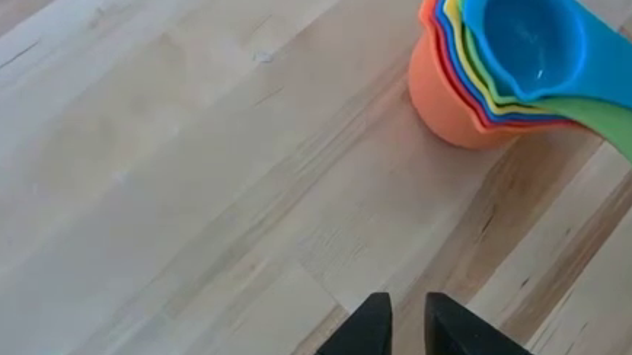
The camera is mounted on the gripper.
what's the in-plane offset to the blue plastic measuring cup at (551, 53) from the tool tip's line
a) 8 cm right, 6 cm down b) 8 cm left, 6 cm up c) 8 cm right, 6 cm up d) 8 cm left, 6 cm down
Answer: c)
